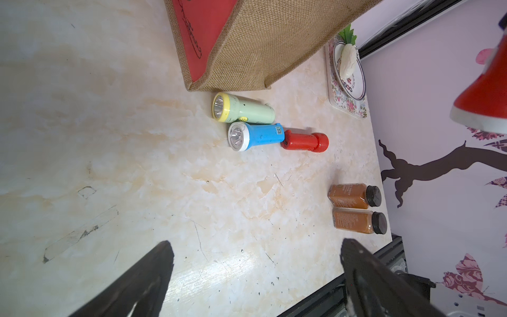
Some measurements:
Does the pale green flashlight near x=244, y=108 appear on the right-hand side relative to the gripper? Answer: nope
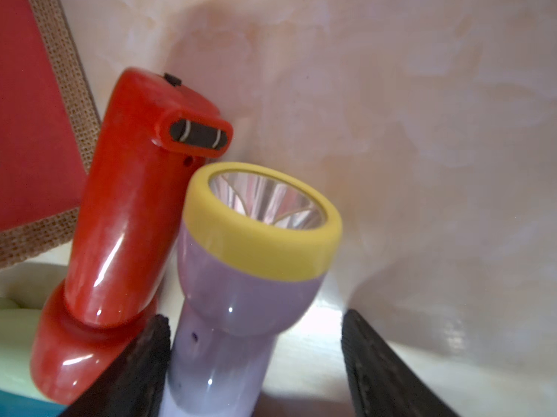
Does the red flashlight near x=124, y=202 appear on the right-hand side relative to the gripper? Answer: nope
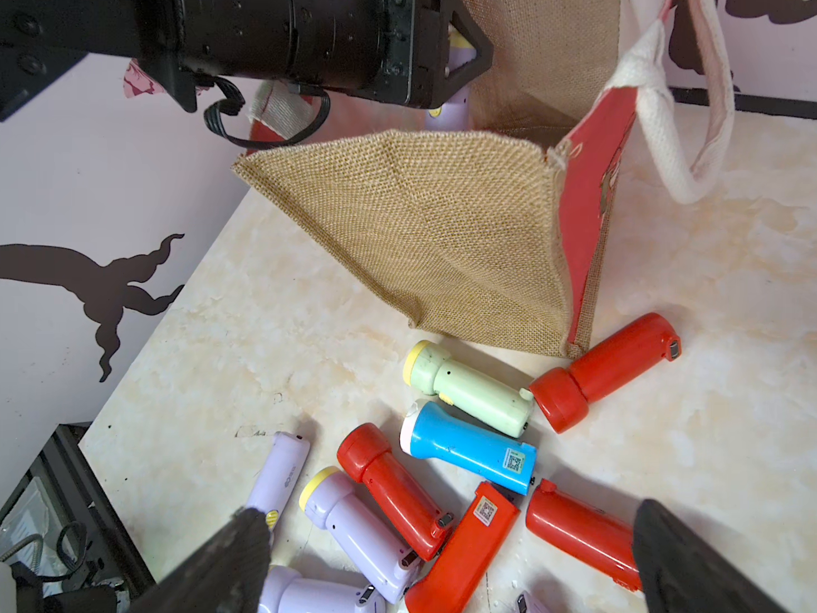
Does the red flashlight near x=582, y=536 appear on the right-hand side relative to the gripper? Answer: yep
